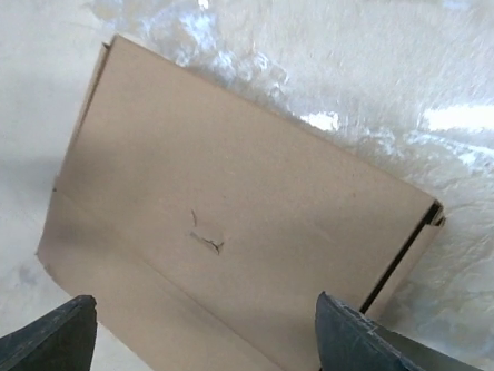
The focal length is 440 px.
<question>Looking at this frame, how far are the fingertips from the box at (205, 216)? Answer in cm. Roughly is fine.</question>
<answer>6</answer>
